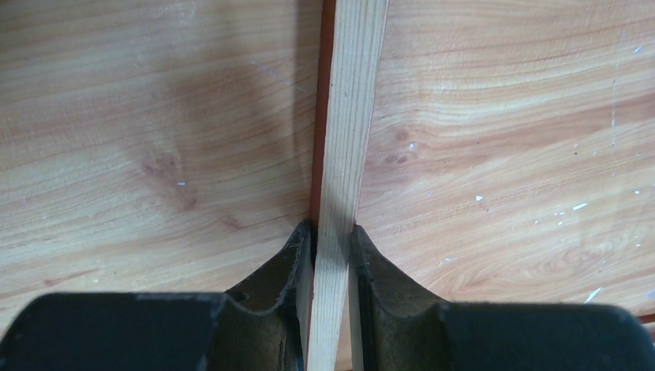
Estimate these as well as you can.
Question: Give the 3D distance separating the point at (152, 97) and the point at (582, 260). No need to be exact. Reply in plain English.
Answer: The distance is about 26 cm.

Question: What's the depth of the point at (448, 192) in this frame? No need to be exact. Reply in plain English.
Answer: Somewhere near 16 cm.

Question: The point at (294, 64) from the point at (93, 132), distance? No need to be exact. Reply in plain English.
Answer: 7 cm

Question: Which is the closer of the two, the point at (93, 132) or the point at (379, 303)? Reply in plain English.
Answer: Should be the point at (379, 303).

Question: How far into the scene is the point at (421, 237), counting from the camera? No need to be exact. Reply in plain English.
Answer: 17 cm or so.

Question: Estimate the camera's range to the point at (582, 260). No need to be exact. Reply in plain English.
Answer: Estimated at 22 cm.

Question: Find the distance between the point at (448, 192) and the point at (379, 303). No need to be exact. Reply in plain English.
Answer: They're about 11 cm apart.

Question: Please tell me the depth of the point at (294, 64) as seen from the camera. No need to be exact. Reply in plain English.
Answer: I'd say 12 cm.

